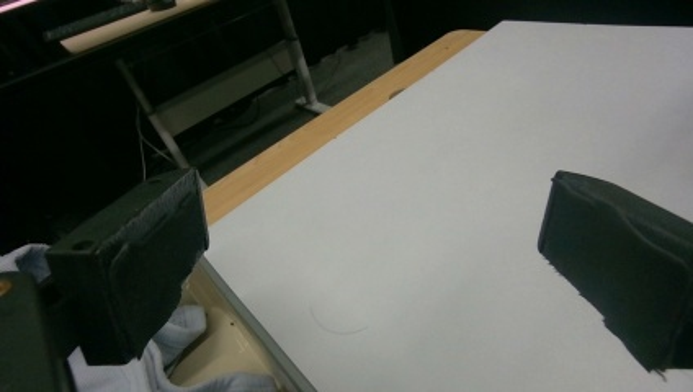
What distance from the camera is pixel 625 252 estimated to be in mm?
66

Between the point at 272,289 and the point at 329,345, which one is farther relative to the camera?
the point at 272,289

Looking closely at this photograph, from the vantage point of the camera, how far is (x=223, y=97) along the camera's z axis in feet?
5.492

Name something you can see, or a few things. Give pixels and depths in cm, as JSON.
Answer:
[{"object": "cloth", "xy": [156, 368], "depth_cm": 19.7}]

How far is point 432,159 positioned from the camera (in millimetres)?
371

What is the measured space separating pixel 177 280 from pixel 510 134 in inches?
14.58

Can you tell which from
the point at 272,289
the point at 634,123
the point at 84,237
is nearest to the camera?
the point at 84,237

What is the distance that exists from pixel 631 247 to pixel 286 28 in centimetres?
185.0

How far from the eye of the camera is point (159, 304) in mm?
72

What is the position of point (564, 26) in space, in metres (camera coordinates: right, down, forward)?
(0.334, -0.259, 0.538)

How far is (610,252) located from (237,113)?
225.5 cm

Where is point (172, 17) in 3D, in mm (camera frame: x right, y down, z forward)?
(-467, -481, 944)

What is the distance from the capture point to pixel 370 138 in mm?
427

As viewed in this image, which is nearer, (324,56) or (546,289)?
(546,289)

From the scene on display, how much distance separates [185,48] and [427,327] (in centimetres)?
163.8

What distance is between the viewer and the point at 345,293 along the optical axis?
0.895 ft

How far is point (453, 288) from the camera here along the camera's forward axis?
0.839ft

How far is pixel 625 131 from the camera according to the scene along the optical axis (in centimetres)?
33.7
